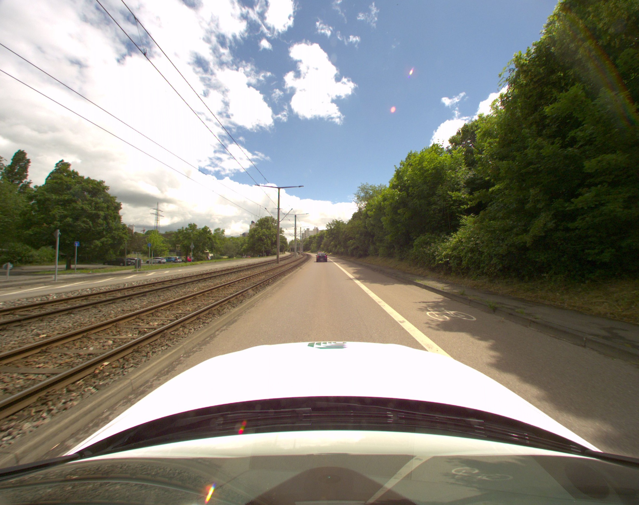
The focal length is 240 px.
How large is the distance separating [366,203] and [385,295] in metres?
33.0

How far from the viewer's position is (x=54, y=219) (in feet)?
81.1

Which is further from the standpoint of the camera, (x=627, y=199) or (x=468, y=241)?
(x=468, y=241)

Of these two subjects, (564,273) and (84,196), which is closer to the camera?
(564,273)

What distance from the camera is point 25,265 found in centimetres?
3506

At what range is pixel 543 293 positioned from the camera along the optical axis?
6455mm

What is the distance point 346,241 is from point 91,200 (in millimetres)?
43016

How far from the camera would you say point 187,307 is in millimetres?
7164

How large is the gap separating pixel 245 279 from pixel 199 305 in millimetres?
7145

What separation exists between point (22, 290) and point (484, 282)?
19807mm

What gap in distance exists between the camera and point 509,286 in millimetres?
7794

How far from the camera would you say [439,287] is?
8970 millimetres

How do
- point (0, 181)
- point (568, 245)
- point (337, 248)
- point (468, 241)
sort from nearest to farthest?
point (568, 245) < point (468, 241) < point (0, 181) < point (337, 248)

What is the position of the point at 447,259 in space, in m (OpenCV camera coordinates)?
(6.09, 0.39, 11.78)

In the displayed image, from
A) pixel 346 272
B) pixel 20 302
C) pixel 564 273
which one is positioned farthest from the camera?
pixel 346 272

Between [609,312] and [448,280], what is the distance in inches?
238

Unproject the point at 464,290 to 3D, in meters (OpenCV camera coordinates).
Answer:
(4.43, 1.21, 7.55)

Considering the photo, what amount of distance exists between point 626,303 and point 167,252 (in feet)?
285

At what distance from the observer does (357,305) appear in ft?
22.8

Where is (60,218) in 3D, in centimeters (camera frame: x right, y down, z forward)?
(-2750, -331, 2497)

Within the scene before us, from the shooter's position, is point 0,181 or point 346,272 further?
point 0,181

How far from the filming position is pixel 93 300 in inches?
321

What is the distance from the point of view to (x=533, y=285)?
7.18 meters
